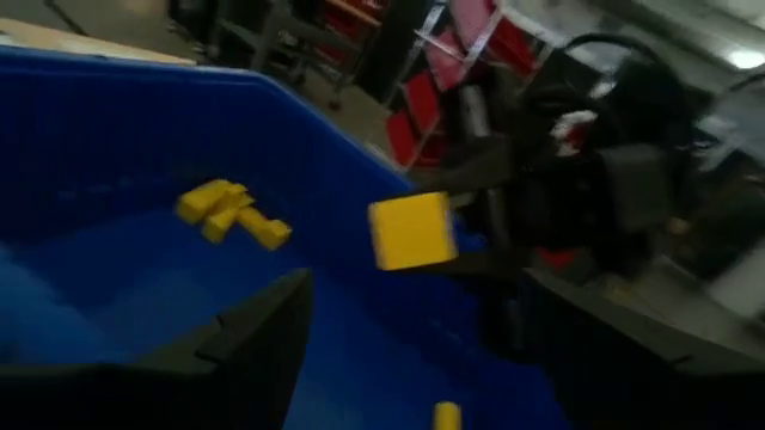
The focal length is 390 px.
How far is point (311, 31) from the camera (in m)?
3.454
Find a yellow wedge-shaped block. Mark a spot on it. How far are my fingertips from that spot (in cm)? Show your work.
Where the fingertips would meet: at (421, 286), depth ≈ 11.0 cm
Yellow wedge-shaped block: at (197, 202), depth ≈ 52.3 cm
Forward = object depth - fingertip depth = 52.3 - 11.0 = 41.3 cm
Right of the fingertips ≈ -26.4 cm
Down from the fingertips ≈ -4.1 cm
Straight-line distance = √(forward² + right² + down²) = √(41.3² + (-26.4)² + (-4.1)²) = 49.2 cm
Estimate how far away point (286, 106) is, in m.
0.550
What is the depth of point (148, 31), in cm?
321.5
